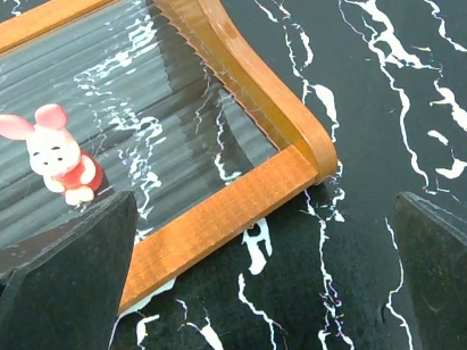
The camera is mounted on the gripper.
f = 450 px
(1) Along the gripper's pointing direction, how far is the fingertip plane from the pink toy?
Solution: 32 mm.
